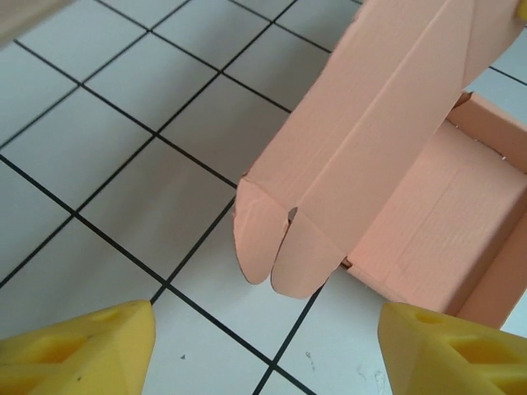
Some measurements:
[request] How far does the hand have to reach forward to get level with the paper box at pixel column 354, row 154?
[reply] approximately 7.0 cm
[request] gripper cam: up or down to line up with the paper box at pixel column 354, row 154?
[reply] up
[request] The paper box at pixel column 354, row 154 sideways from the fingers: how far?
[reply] 3.9 cm right
